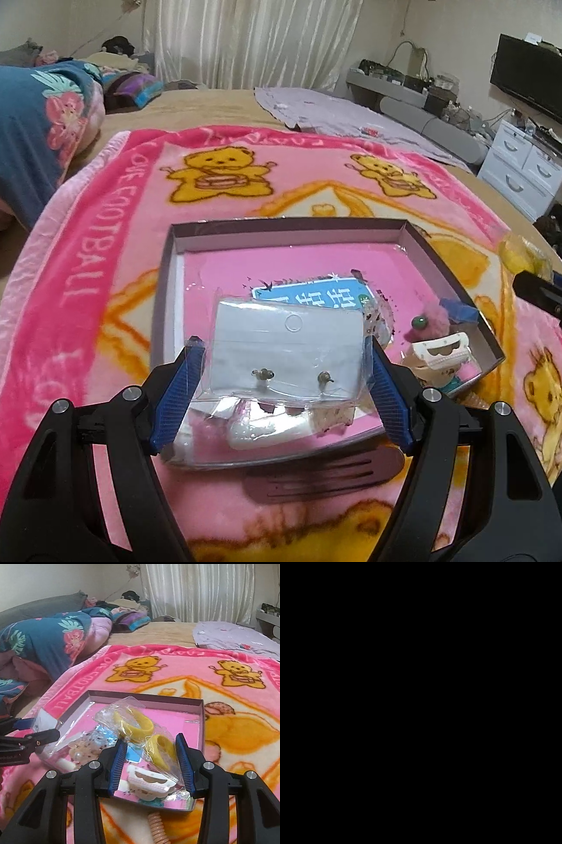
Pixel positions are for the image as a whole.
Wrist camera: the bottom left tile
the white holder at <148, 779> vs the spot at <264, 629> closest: the white holder at <148, 779>
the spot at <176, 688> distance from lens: 40.6 cm
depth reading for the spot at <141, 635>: 102.9 cm
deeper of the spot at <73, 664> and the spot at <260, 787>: the spot at <73, 664>
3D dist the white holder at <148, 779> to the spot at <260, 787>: 16.4 cm
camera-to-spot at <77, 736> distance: 29.1 cm
